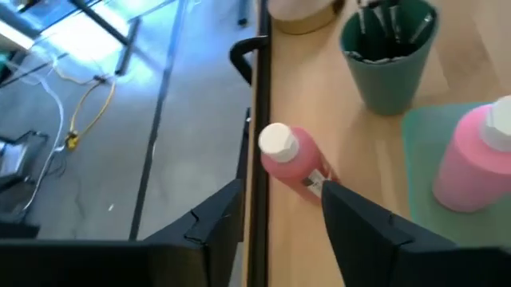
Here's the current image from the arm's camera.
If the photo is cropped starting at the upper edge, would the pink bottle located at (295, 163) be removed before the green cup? no
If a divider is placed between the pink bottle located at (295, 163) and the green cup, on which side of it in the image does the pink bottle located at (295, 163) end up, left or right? left
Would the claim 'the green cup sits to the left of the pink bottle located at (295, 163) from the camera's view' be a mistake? yes
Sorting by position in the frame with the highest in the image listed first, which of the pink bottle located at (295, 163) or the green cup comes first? the green cup
